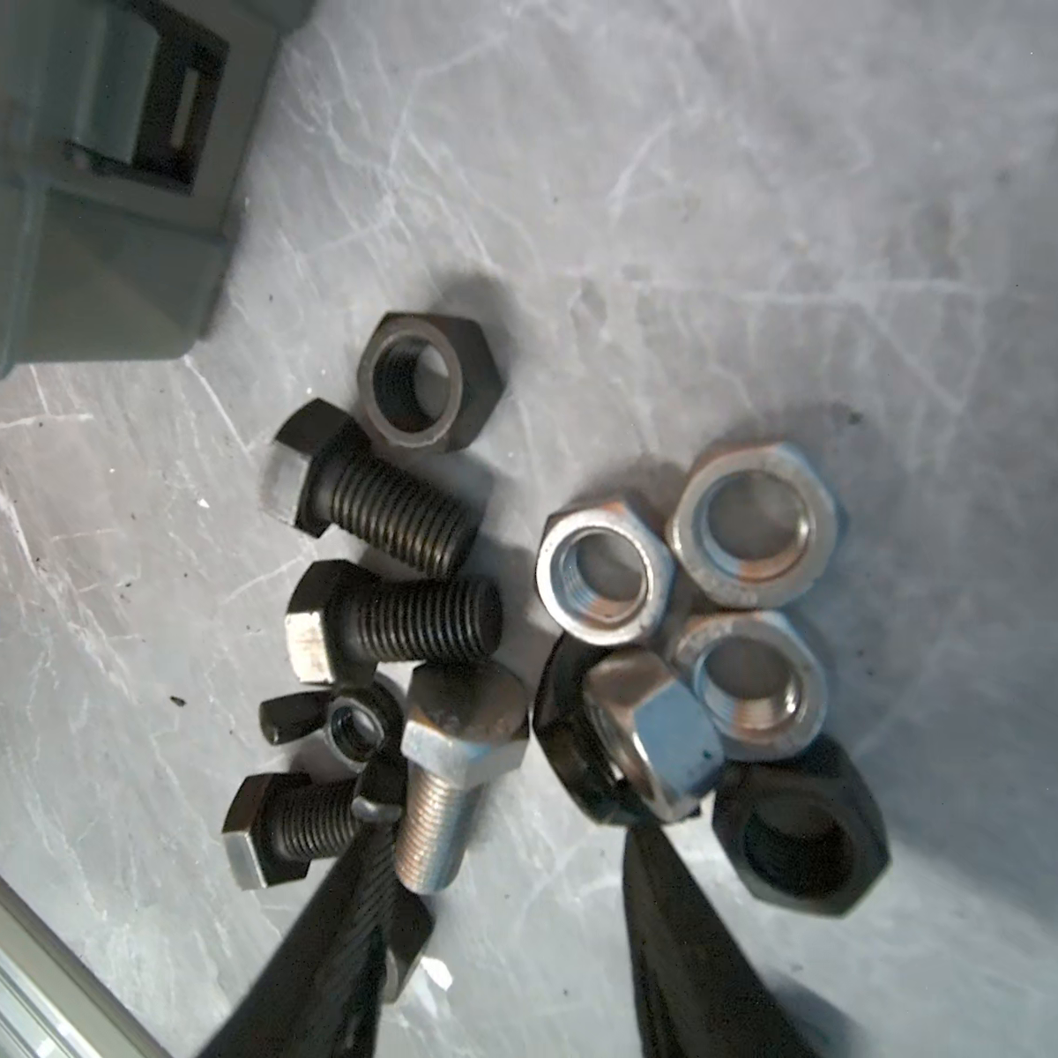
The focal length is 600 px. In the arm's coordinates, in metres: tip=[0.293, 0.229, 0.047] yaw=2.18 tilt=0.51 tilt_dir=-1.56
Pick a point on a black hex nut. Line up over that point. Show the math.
Black hex nut: pixel (564, 729)
Where the gripper would land: (568, 740)
Gap right in the image ~ 0.004 m
Gap up in the image ~ 0.011 m
Image right, in the arm's axes = (cos(yaw), sin(yaw)) = (cos(2.18), sin(2.18)) = (-0.572, 0.820)
Image up, in the arm's axes = (-sin(yaw), cos(yaw)) = (-0.820, -0.572)
Move = gap right * image right + gap up * image up = 0.004 * (-0.572, 0.820) + 0.011 * (-0.820, -0.572) = (-0.011, -0.003) m
New position = tip + move = (0.293, 0.229) + (-0.011, -0.003) = (0.282, 0.226) m
Distance to move = sqrt((-0.011)**2 + (-0.003)**2) = 0.011 m
Lined up already (within 0.02 m)? 0.011 < 0.02, so yes
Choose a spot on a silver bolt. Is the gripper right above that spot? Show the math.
Silver bolt: pixel (465, 725)
Where the gripper would land: (568, 740)
Gap right in the image ~ -0.014 m
Gap up in the image ~ 0.011 m
Image right, in the arm's axes = (cos(yaw), sin(yaw)) = (cos(2.18), sin(2.18)) = (-0.572, 0.820)
Image up, in the arm's axes = (-sin(yaw), cos(yaw)) = (-0.820, -0.572)
Move = gap right * image right + gap up * image up = -0.014 * (-0.572, 0.820) + 0.011 * (-0.820, -0.572) = (-0.001, -0.018) m
New position = tip + move = (0.293, 0.229) + (-0.001, -0.018) = (0.292, 0.211) m
Distance to move = sqrt((-0.001)**2 + (-0.018)**2) = 0.018 m
Lined up (within 0.02 m)? 0.018 < 0.02, so yes
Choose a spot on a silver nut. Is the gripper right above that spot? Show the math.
Silver nut: pixel (764, 582)
Where the gripper would land: (568, 740)
Gap right in the image ~ 0.035 m
Gap up in the image ~ 0.040 m
Image right, in the arm's axes = (cos(yaw), sin(yaw)) = (cos(2.18), sin(2.18)) = (-0.572, 0.820)
Image up, in the arm's axes = (-sin(yaw), cos(yaw)) = (-0.820, -0.572)
Move = gap right * image right + gap up * image up = 0.035 * (-0.572, 0.820) + 0.040 * (-0.820, -0.572) = (-0.053, 0.006) m
New position = tip + move = (0.293, 0.229) + (-0.053, 0.006) = (0.240, 0.235) m
Distance to move = sqrt((-0.053)**2 + 0.006**2) = 0.053 m
Lined up (within 0.02 m)? 0.053 >= 0.02, so no
